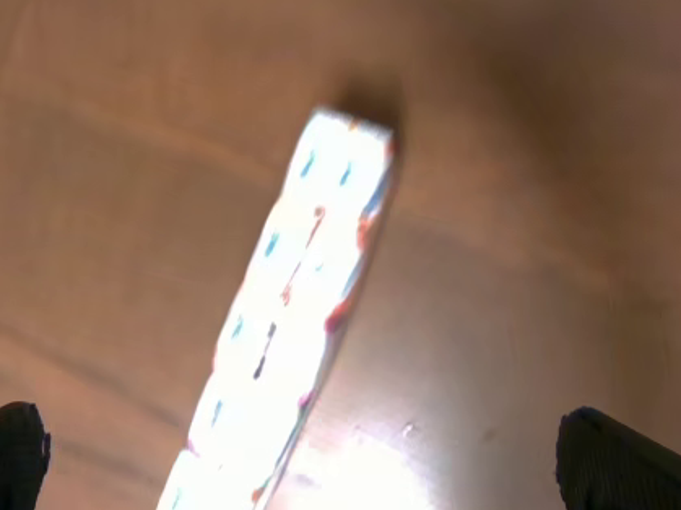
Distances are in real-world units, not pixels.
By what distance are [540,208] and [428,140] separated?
8.5cm

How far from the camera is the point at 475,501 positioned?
1.148 feet

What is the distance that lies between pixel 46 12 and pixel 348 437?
41.9 cm

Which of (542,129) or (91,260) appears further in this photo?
(91,260)

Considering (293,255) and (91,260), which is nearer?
(293,255)

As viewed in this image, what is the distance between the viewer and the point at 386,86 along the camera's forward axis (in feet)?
1.217

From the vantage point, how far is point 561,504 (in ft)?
1.120

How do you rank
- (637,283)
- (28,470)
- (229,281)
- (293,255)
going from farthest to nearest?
(229,281)
(637,283)
(293,255)
(28,470)

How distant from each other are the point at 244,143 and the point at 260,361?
166 millimetres

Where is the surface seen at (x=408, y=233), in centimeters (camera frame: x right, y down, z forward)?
(4.6, -1.5, 36.4)

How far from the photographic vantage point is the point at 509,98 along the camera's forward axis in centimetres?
35.7

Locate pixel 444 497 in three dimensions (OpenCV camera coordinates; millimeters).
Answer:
(67, 159, 353)

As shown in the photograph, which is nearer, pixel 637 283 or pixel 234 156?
pixel 637 283

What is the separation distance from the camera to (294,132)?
0.380m

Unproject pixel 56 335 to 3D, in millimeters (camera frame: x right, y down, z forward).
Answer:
(-228, 64, 405)

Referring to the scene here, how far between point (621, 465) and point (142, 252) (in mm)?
373

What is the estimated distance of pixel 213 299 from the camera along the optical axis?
1.262 feet

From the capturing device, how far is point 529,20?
35.7cm

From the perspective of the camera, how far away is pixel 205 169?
390mm

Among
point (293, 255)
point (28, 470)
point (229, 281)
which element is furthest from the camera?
point (229, 281)

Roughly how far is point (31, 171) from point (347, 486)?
349 mm

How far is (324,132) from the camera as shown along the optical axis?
302mm

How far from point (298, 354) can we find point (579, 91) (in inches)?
9.68
